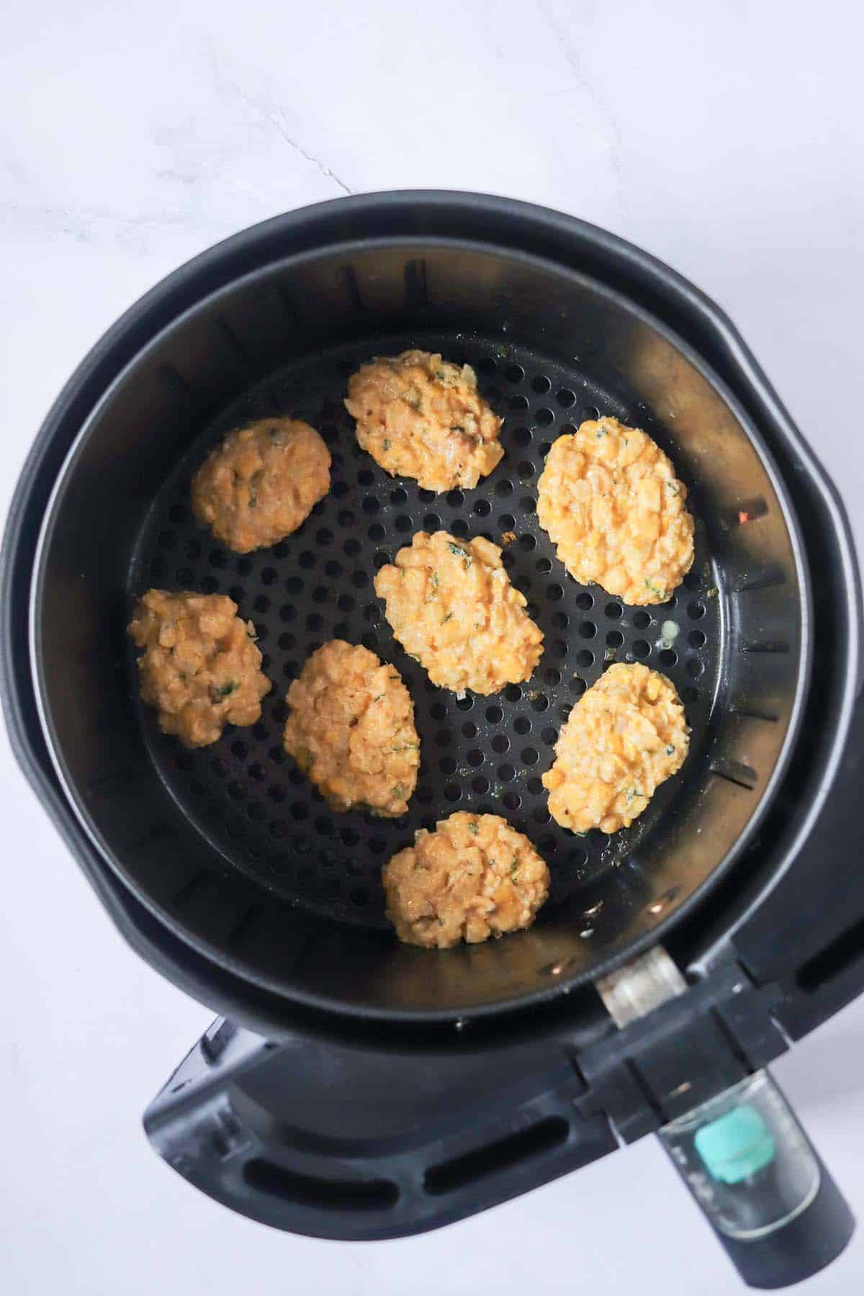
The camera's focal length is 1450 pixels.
[request] Between the teal button at pixel [736, 1145] and the corn fritter batter at pixel [617, 512], which is nearer the lens?
[reply] the teal button
[request] If I'm looking through this camera, how far away is the air fryer basket at pixel [316, 592]?
[reply] approx. 0.462 m
[request] Am I right that the black plastic handle at pixel [760, 1185] is closer to the camera than pixel [421, 171], or not?
[reply] yep
[request] is the perforated basket base at pixel [351, 608] further away than 0.6 m from cam
[reply] nope
[request] i need the depth for pixel [409, 380]
[reply] approx. 0.449 m
[request] Tell me how far into the scene pixel [559, 156] sits, measured from the camera.
[reply] approx. 0.471 m
